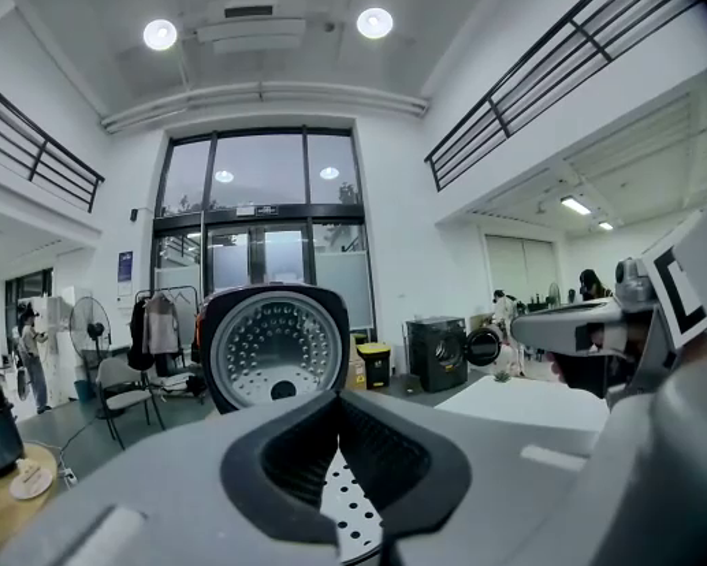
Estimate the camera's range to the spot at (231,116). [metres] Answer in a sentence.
That's 2.61m.
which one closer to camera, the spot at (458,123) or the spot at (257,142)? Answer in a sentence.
The nearer one is the spot at (458,123).
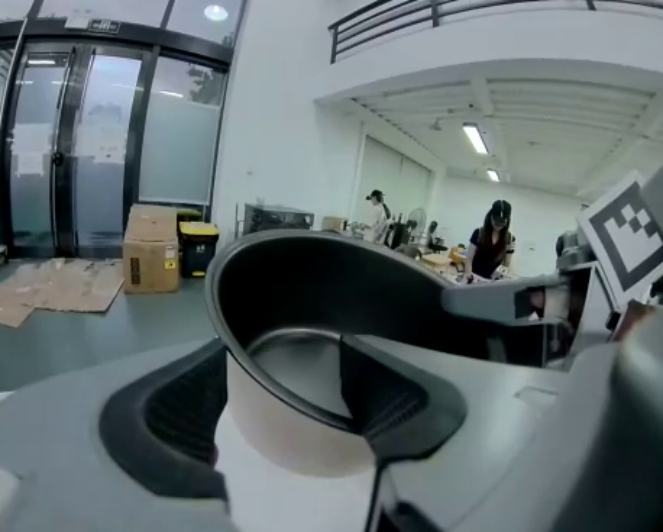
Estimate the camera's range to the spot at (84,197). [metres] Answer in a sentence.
That's 1.30m.
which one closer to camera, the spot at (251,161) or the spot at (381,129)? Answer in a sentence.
The nearer one is the spot at (251,161).
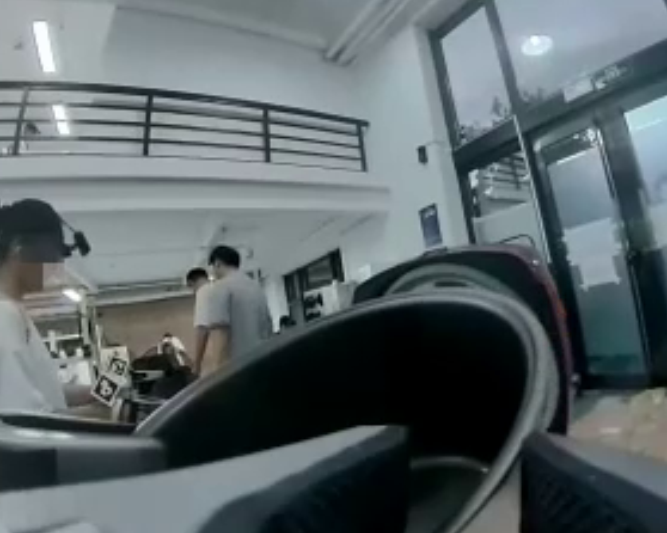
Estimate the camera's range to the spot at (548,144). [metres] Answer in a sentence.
That's 2.71m.
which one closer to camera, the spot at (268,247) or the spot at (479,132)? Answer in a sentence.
The nearer one is the spot at (479,132).
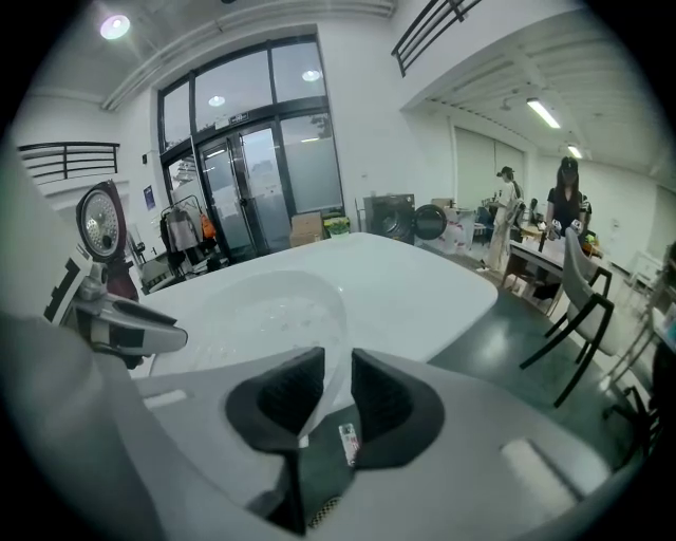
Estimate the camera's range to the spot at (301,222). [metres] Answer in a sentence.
That's 2.47m.
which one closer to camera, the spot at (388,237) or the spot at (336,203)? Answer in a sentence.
The nearer one is the spot at (388,237).
